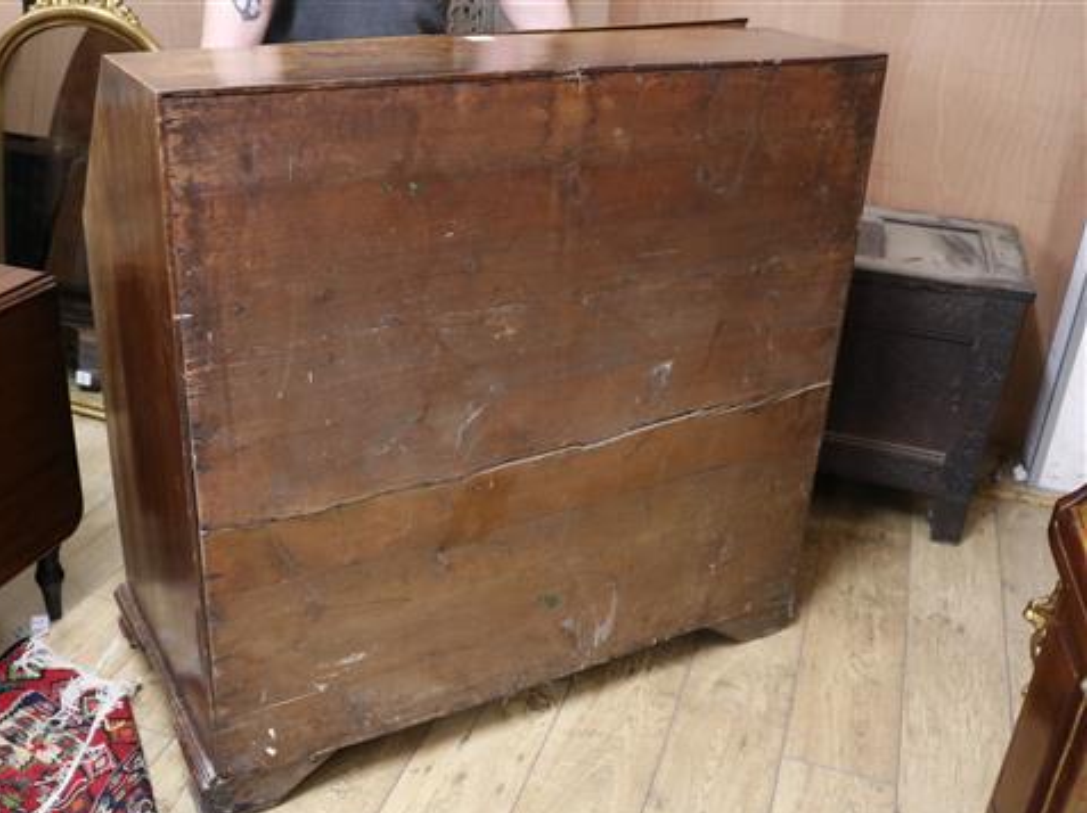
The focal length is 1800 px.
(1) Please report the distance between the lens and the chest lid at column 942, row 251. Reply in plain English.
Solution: That's 371 cm.
